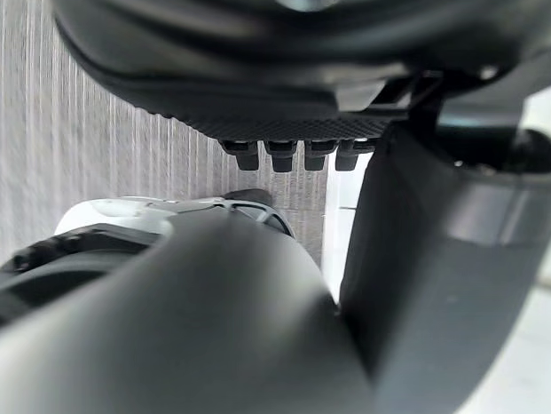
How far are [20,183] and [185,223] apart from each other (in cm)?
69.6

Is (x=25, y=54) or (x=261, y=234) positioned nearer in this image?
(x=261, y=234)

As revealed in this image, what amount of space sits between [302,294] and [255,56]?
0.069 meters

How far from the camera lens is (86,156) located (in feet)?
2.000

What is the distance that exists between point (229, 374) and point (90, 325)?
3.5 centimetres

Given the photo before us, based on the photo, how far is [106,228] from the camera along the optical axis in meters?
0.161

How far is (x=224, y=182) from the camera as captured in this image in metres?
0.627

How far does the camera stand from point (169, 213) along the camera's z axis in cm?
15.8

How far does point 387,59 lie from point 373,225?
0.109ft

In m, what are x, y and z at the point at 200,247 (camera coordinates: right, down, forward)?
(-0.030, 0.016, 0.105)

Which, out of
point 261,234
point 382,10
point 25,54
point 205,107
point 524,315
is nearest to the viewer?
point 382,10

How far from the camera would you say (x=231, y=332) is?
0.217ft

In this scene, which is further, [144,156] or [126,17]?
[144,156]

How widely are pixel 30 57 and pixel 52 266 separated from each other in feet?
2.495

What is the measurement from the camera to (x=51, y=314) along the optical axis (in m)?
0.067

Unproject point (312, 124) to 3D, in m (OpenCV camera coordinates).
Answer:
(0.010, -0.022, 0.071)

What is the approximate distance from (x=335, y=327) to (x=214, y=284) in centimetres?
3.9

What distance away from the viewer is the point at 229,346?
0.063 m

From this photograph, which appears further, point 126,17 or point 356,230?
point 356,230

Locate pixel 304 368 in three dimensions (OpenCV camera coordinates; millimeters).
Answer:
(7, 39, 63)

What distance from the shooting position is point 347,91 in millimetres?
53

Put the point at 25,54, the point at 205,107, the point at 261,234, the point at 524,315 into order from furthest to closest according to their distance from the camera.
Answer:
the point at 25,54
the point at 524,315
the point at 261,234
the point at 205,107

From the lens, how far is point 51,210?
23.97 inches
